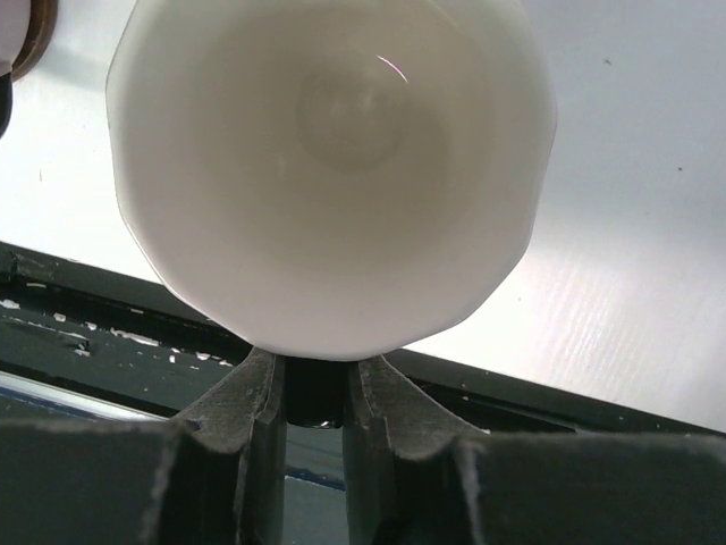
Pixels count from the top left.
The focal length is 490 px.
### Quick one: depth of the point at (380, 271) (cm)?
around 9.5 centimeters

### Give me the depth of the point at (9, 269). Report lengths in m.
around 0.240 meters

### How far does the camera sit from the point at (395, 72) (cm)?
around 9.0 centimeters

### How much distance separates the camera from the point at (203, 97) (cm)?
around 8.7 centimeters

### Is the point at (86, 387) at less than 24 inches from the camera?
yes

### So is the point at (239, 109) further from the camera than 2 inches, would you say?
yes

